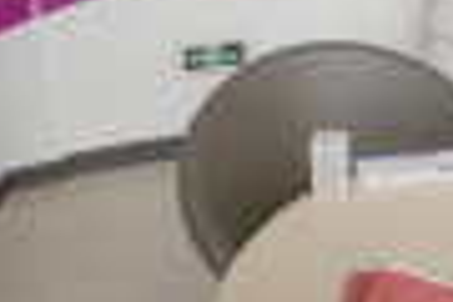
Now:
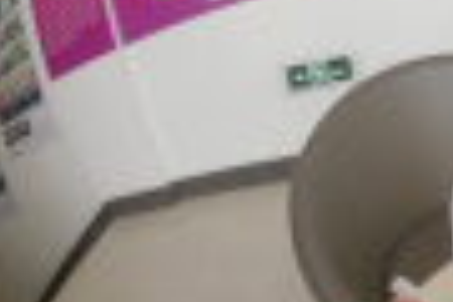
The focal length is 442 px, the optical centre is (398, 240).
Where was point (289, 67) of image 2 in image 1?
[186, 49]
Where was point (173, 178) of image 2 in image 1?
[68, 152]
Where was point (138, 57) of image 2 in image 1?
[51, 29]
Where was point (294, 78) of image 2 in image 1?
[190, 59]
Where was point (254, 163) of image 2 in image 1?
[143, 141]
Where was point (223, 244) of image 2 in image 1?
[110, 217]
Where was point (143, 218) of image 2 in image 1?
[36, 192]
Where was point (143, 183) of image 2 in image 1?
[39, 156]
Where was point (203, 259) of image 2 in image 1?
[91, 231]
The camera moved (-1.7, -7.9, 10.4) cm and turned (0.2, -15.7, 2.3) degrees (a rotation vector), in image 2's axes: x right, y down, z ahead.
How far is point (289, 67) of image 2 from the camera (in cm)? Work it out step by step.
In image 1: (186, 49)
Lens distortion: too large to triangulate
Depth by eye ≈ 212.5 cm
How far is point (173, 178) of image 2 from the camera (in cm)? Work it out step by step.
In image 1: (68, 152)
Lens distortion: too large to triangulate
Depth by eye ≈ 248.6 cm
